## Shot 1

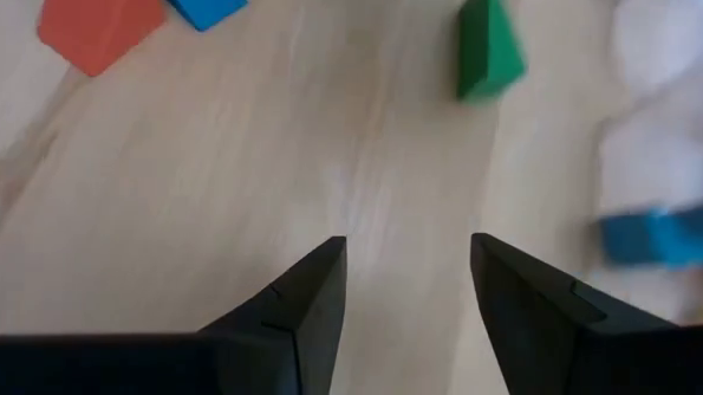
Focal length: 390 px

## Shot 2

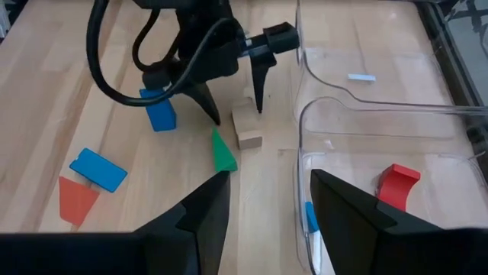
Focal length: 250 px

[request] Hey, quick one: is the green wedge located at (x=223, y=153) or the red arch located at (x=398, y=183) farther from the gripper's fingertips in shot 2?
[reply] the red arch
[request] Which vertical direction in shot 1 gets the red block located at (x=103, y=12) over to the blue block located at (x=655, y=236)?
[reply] down
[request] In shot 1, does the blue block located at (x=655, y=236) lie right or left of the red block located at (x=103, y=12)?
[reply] right
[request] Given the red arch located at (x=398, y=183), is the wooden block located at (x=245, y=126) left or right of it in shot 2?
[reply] left
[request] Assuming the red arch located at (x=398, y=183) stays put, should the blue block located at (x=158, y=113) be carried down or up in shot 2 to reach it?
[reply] down
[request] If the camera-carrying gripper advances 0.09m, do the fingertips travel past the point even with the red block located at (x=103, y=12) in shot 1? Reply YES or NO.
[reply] YES
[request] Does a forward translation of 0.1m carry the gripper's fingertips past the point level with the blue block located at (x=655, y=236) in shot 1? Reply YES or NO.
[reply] YES
